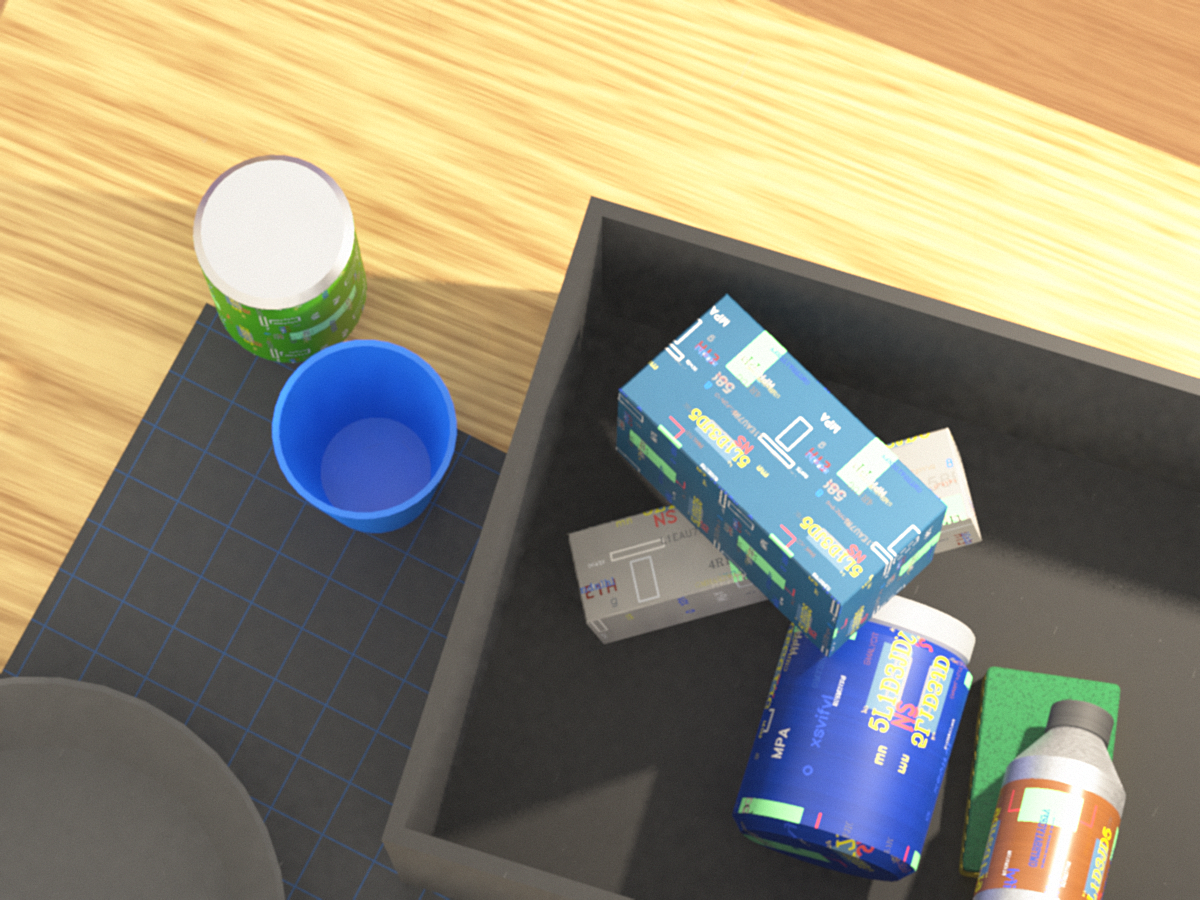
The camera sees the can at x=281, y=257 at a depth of 1.72 metres.
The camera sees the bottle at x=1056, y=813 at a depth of 1.69 metres.
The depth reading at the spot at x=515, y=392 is 1.82 metres.
